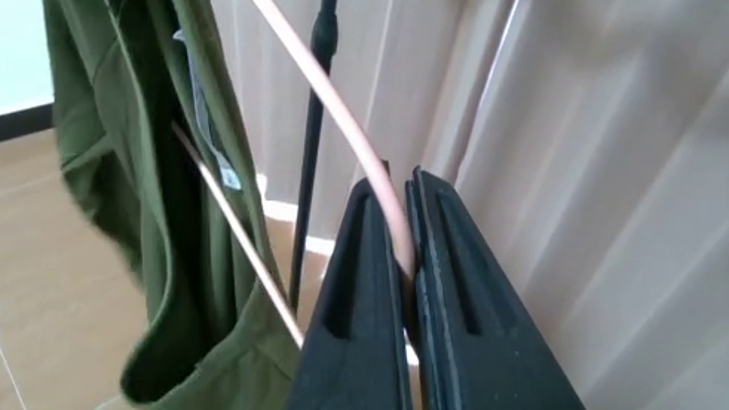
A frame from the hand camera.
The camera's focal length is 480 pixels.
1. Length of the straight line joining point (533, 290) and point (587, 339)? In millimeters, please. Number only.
114
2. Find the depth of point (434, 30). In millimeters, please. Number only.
699
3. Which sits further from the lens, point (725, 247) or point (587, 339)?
point (587, 339)
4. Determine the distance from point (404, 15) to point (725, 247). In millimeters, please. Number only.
522
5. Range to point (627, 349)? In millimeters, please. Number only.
750
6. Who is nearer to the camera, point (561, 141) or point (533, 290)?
point (561, 141)
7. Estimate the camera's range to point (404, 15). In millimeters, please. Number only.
715
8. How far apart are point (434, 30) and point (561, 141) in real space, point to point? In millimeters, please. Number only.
240
